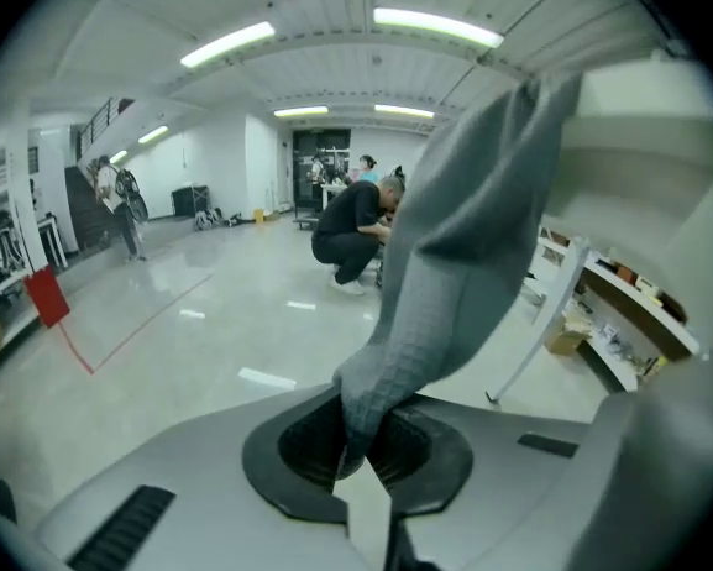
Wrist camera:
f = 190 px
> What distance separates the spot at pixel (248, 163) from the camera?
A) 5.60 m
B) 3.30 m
B)
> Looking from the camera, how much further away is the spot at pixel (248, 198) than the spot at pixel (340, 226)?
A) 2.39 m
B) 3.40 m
A)
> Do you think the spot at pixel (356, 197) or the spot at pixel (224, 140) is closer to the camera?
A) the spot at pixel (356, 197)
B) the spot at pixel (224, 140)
A)
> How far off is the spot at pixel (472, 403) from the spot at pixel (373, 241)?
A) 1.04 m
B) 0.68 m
A)
